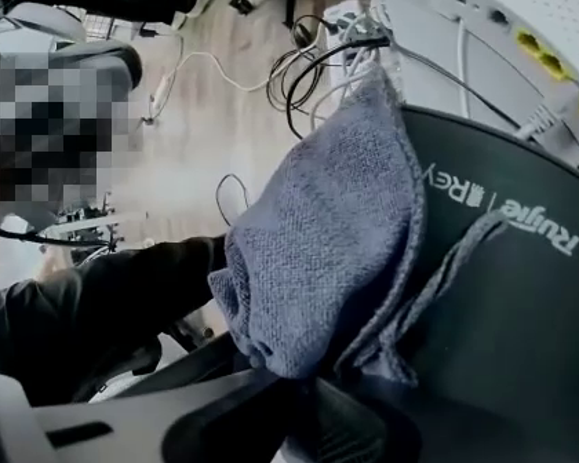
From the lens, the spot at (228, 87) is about 0.740 m away.
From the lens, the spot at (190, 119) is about 0.912 m away.
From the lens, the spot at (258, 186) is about 0.715 m away.
